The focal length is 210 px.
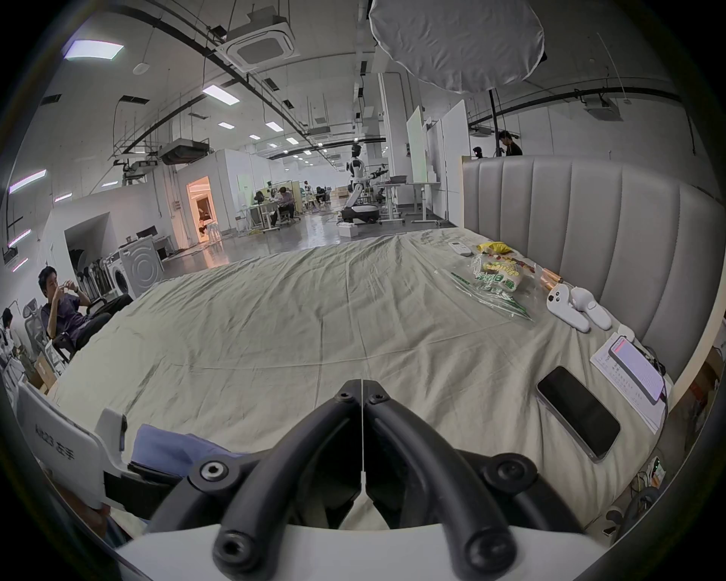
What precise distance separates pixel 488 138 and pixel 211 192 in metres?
10.317

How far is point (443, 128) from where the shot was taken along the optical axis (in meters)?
2.523

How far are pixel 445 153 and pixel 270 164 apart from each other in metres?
6.137

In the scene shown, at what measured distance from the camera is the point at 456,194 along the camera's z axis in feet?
8.873

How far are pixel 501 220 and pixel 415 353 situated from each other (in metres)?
0.681

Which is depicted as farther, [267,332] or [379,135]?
[379,135]

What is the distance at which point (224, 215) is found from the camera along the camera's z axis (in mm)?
5733

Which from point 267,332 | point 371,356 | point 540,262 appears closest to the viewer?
point 371,356

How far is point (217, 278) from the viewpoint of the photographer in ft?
2.642

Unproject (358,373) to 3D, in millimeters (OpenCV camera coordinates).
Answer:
(-8, 126, 312)

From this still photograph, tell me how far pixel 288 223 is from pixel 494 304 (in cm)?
576.4

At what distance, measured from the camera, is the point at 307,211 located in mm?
6504

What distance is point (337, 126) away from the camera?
6.042m

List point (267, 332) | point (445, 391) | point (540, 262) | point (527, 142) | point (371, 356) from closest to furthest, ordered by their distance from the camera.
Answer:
point (445, 391) → point (371, 356) → point (267, 332) → point (540, 262) → point (527, 142)

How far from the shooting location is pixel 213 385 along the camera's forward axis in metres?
0.293

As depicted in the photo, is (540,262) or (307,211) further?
(307,211)

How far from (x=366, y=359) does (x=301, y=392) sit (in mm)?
115

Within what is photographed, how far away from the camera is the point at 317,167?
6.399 meters

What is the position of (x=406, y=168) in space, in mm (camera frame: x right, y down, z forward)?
(1114, -3136, 4893)

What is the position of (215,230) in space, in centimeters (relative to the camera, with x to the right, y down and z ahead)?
(-449.6, -183.4, 538.3)

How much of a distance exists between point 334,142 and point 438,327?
25.889ft

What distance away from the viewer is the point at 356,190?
12.228ft

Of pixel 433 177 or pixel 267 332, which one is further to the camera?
pixel 433 177
